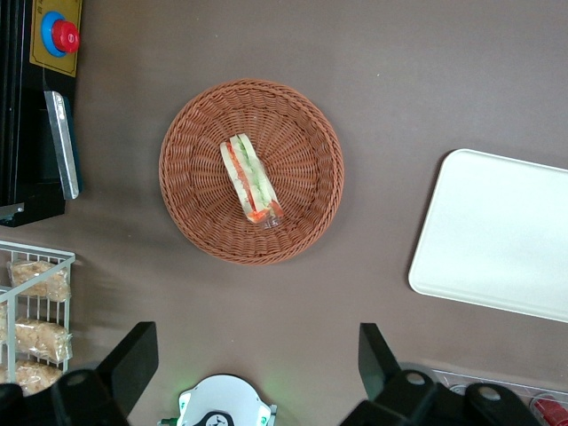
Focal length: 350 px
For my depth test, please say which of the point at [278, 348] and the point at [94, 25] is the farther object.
the point at [278, 348]
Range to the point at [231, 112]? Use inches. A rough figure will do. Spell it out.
twenty-two inches
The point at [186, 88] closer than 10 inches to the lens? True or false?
false
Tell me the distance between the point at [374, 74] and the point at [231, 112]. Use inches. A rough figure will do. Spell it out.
nine inches
